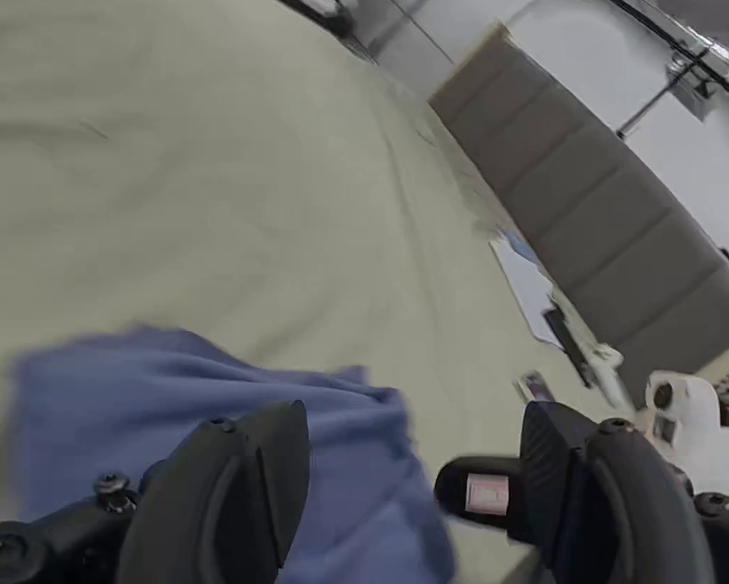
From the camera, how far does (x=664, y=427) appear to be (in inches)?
6.38

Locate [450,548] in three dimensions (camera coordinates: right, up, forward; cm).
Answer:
(4.9, -16.9, 22.8)

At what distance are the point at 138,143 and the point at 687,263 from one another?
0.935 meters

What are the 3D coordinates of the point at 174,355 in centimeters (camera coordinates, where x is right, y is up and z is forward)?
(-9.9, -3.5, 19.6)

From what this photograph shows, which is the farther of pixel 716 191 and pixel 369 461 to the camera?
pixel 716 191

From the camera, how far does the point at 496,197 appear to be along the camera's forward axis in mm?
994

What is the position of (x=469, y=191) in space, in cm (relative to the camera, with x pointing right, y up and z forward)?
(22.9, 21.8, 83.7)

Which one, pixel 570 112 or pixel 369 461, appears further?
pixel 570 112

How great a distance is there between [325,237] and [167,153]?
15.9 cm

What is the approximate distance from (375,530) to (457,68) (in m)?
1.305

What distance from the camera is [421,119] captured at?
39.10 inches

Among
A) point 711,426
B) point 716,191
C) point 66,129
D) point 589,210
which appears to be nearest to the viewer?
point 711,426

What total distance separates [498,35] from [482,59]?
0.339 ft

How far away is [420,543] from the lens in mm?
218

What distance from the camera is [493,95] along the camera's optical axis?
103.4cm

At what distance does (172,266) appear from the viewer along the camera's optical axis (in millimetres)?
234

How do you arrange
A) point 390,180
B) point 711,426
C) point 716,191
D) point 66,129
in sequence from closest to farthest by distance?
point 711,426, point 66,129, point 390,180, point 716,191

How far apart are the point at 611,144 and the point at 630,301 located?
38.3 centimetres

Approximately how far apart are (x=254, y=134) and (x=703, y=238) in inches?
34.15

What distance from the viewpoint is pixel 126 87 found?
0.281m

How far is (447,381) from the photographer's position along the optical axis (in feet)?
1.204

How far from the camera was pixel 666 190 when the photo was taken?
0.702m

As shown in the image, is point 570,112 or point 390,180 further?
point 570,112
